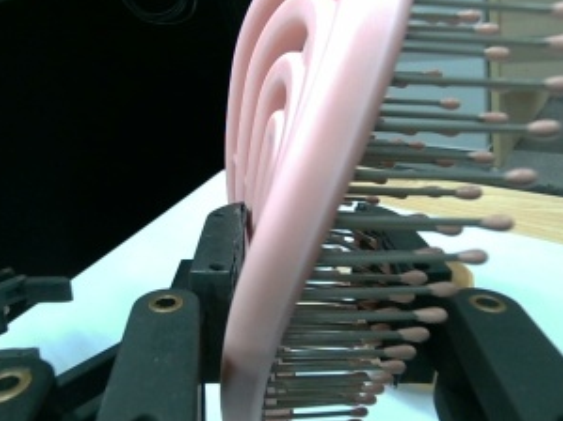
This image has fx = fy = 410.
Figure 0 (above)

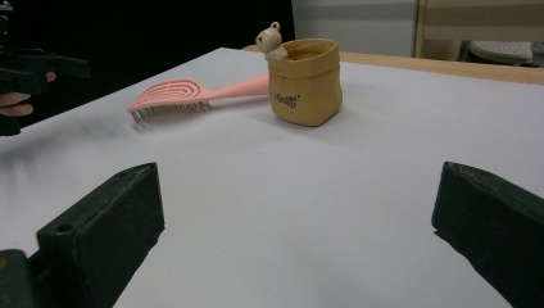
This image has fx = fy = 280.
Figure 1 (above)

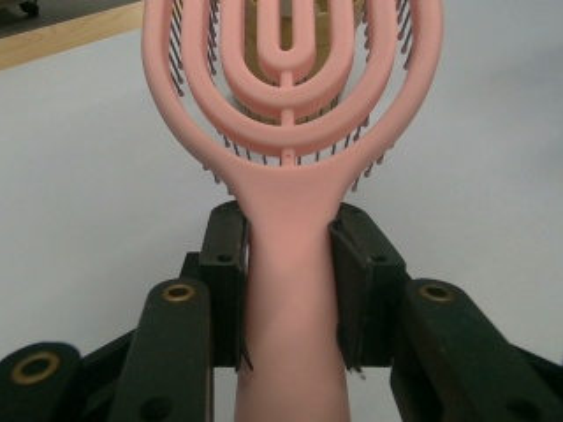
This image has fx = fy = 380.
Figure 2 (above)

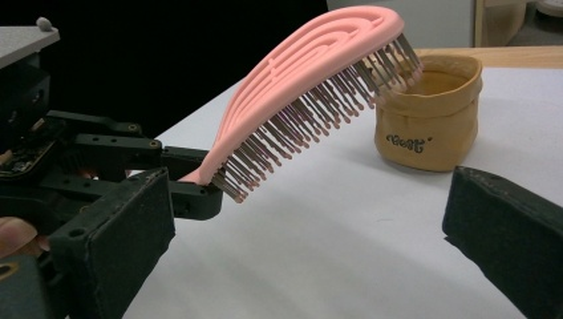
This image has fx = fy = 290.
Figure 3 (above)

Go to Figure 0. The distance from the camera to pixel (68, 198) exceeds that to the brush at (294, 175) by 1.18 meters.
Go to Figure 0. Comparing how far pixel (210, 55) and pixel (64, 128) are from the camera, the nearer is pixel (64, 128).
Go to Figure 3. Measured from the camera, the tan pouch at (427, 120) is 0.22 meters away.
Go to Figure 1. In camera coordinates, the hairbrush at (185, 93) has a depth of 0.40 meters.
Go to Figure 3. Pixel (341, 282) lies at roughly 0.20 meters from the camera.
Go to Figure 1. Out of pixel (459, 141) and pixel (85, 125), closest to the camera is pixel (459, 141).
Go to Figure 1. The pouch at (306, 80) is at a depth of 0.28 meters.
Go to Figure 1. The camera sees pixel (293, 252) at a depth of 0.19 meters.
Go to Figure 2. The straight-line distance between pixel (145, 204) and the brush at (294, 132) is 0.16 meters.
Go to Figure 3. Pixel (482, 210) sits 0.08 meters from the camera.
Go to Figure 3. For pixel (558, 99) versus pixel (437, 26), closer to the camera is pixel (558, 99).
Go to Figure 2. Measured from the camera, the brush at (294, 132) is 0.08 meters away.
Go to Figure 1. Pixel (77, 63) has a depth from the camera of 0.39 meters.
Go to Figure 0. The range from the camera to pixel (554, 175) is 1.42 meters.
